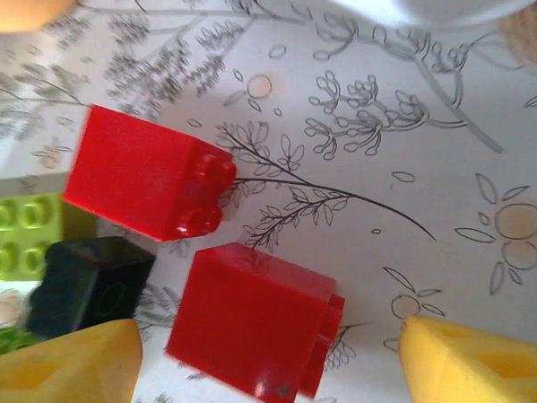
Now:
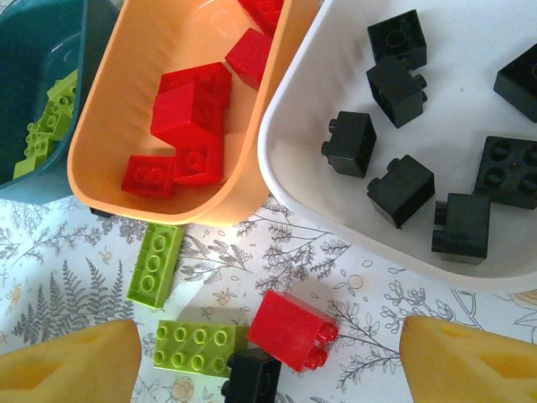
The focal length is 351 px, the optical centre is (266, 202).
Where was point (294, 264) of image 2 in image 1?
[157, 77]
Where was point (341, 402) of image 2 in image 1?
hidden
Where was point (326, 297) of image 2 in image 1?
[214, 121]
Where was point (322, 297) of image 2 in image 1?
[207, 123]
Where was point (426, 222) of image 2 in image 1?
out of view
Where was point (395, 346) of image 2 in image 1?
[332, 179]
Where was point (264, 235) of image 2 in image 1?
[104, 39]
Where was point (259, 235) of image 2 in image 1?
[95, 41]
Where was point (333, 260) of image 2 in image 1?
[219, 58]
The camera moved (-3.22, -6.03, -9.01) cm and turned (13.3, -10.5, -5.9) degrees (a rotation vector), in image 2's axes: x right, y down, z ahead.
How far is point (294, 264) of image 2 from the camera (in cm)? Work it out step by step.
Same point in image 1: (157, 77)
Lens distortion: small
Without the rotation = (157, 77) rotated by (-13.3, 10.5, 5.9) degrees = (237, 160)
Disparity in y = 160 - 264 = -104 px
Pixels from centre = 160 - 202 = -42 px
Depth = (focal length * move down - pixels from centre * move ahead) / disparity = (351 * (-6.03) - (-42) * (-9.01)) / (-104) = (-2116.53 - 378.42) / (-104) = -2494.95 / (-104) = 24.0 cm
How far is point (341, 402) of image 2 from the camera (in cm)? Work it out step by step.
Same point in image 1: hidden, so can't triangulate
Estimated depth: about 20.4 cm
